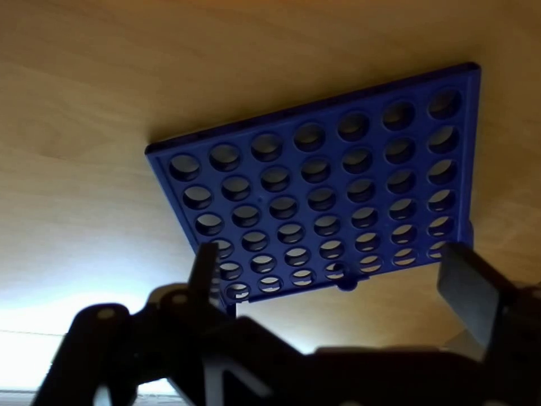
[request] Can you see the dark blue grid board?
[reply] yes
